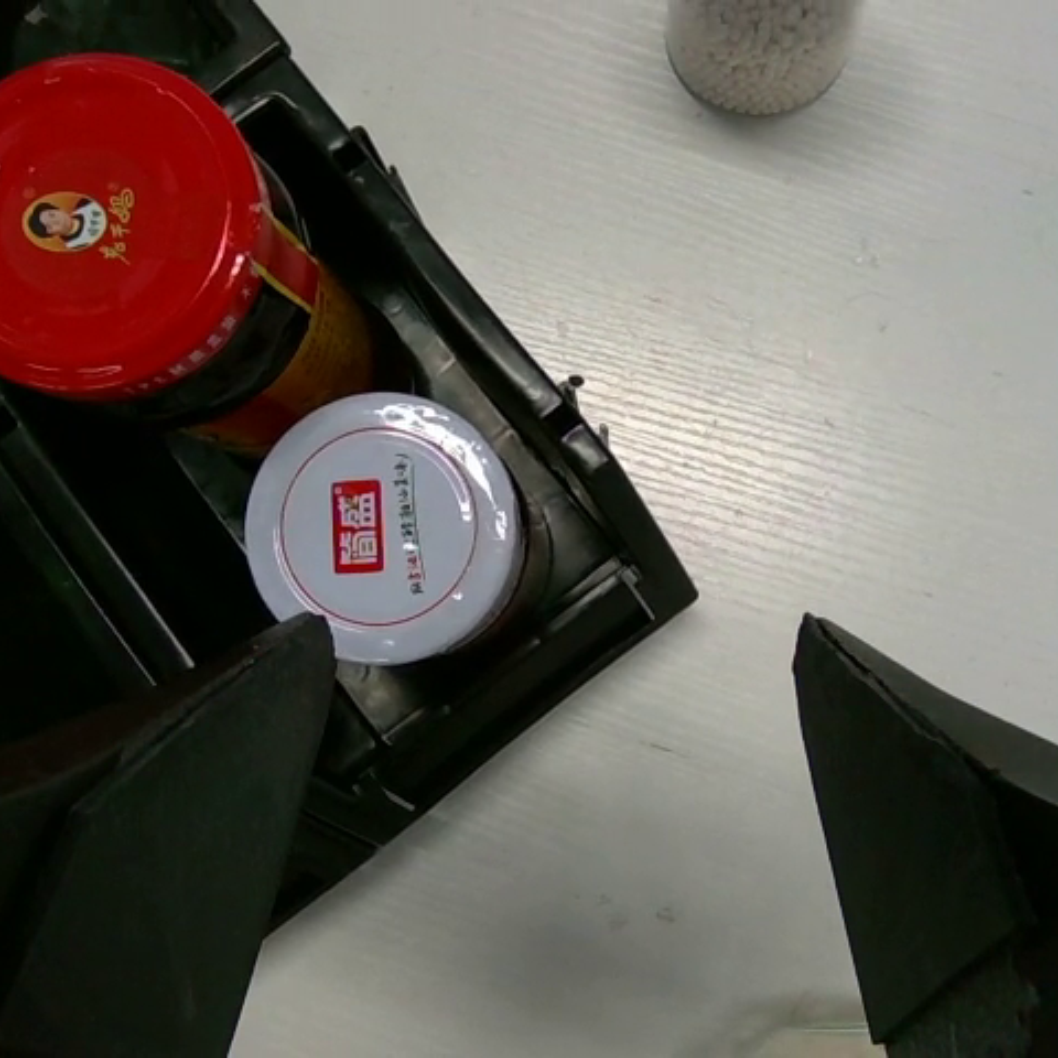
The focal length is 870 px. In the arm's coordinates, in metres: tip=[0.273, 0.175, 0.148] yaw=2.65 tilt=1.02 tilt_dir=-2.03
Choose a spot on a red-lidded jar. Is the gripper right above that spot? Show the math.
Red-lidded jar: pixel (109, 254)
Where the gripper would land: (592, 644)
Error right in the picture ≈ -0.085 m
Error up in the picture ≈ 0.069 m
Picture right, in the arm's axes = (cos(yaw), sin(yaw)) = (cos(2.65), sin(2.65)) = (-0.882, 0.472)
Picture up, in the arm's axes = (-sin(yaw), cos(yaw)) = (-0.472, -0.882)
Move = error right × picture right + error up × picture up = -0.085 × (-0.882, 0.472) + 0.069 × (-0.472, -0.882) = (0.042, -0.101) m
Target = tip + move = (0.273, 0.175) + (0.042, -0.101) = (0.315, 0.074) m
Length of the move = √(0.042² + (-0.101)²) = 0.109 m
Lined up (within 0.02 m)? 0.109 ≥ 0.02, so no
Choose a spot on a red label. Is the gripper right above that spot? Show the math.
Red label: pixel (355, 497)
Where the gripper would land: (592, 644)
Error right in the picture ≈ -0.050 m
Error up in the picture ≈ 0.031 m
Picture right, in the arm's axes = (cos(yaw), sin(yaw)) = (cos(2.65), sin(2.65)) = (-0.882, 0.472)
Picture up, in the arm's axes = (-sin(yaw), cos(yaw)) = (-0.472, -0.882)
Move = error right × picture right + error up × picture up = -0.050 × (-0.882, 0.472) + 0.031 × (-0.472, -0.882) = (0.029, -0.051) m
Target = tip + move = (0.273, 0.175) + (0.029, -0.051) = (0.302, 0.124) m
Length of the move = √(0.029² + (-0.051)²) = 0.059 m
Lined up (within 0.02 m)? 0.059 ≥ 0.02, so no
